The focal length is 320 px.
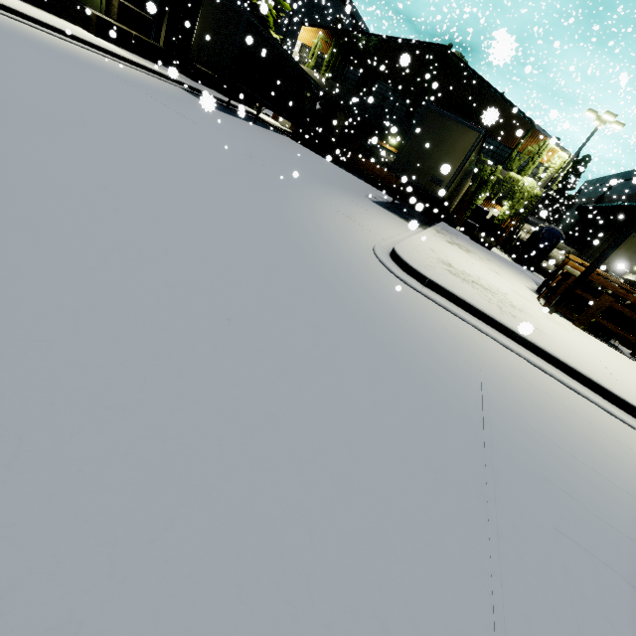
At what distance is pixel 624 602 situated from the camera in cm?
226

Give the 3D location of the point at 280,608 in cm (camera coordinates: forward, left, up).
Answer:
(139, 16, -127)

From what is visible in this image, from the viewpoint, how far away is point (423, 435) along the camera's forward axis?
109 inches

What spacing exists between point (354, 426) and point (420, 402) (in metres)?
1.00

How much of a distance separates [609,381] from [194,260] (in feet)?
25.6

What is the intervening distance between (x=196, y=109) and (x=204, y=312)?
13692 millimetres

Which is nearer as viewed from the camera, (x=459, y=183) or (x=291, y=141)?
(x=459, y=183)

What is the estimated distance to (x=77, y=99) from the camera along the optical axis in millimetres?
6336

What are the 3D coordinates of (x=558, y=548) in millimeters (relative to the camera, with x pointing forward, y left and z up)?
(2408, -1825, -1742)

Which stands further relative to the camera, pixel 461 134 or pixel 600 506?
pixel 461 134

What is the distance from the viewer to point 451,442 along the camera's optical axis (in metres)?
2.87

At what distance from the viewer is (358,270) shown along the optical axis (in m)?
5.61

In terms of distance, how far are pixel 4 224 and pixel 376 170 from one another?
97.3 ft

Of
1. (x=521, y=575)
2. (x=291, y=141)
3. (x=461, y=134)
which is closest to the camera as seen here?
(x=521, y=575)

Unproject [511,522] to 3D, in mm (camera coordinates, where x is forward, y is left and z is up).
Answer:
(2406, -1463, -1545)

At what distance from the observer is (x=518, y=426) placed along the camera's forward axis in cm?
363

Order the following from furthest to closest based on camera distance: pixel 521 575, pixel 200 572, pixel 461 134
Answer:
pixel 461 134, pixel 521 575, pixel 200 572

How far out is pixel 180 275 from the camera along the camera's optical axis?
3055 millimetres

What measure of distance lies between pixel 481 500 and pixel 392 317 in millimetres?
2548

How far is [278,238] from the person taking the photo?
512 centimetres

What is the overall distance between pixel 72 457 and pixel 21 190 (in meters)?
2.96

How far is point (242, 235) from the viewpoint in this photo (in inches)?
180

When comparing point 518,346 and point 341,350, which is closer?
point 341,350
